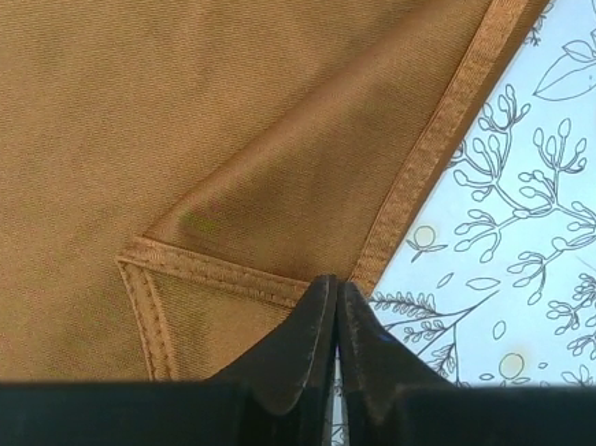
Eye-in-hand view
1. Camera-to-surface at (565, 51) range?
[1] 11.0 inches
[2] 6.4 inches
[2] 6.4 inches
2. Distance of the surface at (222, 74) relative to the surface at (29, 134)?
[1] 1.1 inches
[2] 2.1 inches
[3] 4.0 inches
[2] 2.1 inches
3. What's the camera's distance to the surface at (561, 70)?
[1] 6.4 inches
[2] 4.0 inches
[1] 6.4 inches
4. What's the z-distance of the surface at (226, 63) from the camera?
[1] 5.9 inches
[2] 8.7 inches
[1] 5.9 inches
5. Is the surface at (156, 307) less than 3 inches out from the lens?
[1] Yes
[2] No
[2] No
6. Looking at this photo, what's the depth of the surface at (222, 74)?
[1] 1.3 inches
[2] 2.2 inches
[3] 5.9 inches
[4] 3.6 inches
[3] 5.9 inches
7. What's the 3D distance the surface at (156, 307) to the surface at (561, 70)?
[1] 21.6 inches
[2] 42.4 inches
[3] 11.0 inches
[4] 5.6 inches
[4] 5.6 inches
